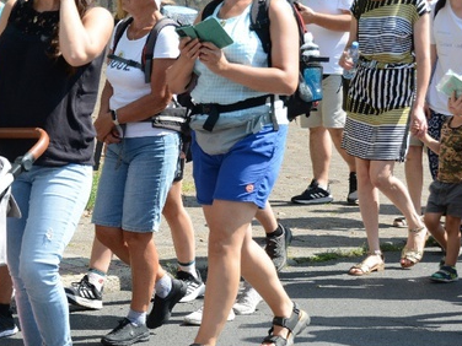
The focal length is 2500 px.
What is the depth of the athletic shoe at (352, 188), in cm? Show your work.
Opposite edges: (352, 171), (352, 205)
Actual size across the line of sight: about 29.9 cm
Size in pixels = 205 - 171 = 34 px
Depth = focal length * actual size / size in pixels = 2500 * 29.9 / 34 = 2198.5 cm
